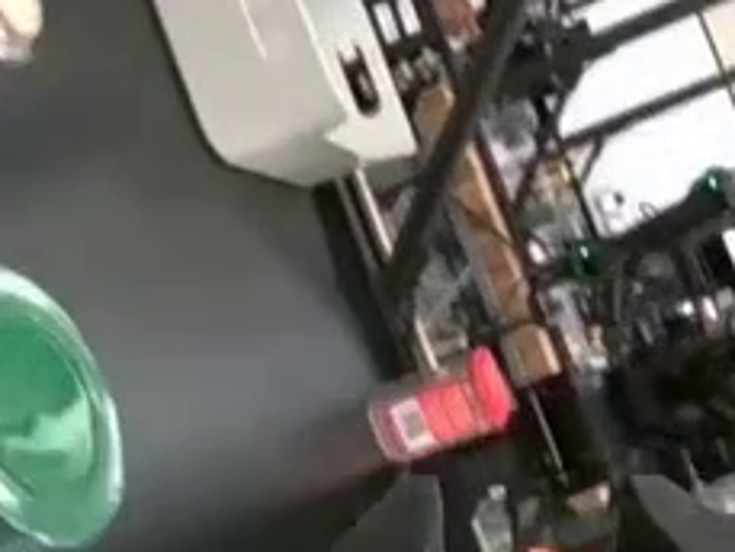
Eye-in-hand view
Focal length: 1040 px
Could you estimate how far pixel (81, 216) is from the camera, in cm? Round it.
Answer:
43 centimetres
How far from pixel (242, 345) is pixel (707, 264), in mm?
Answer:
263 millimetres
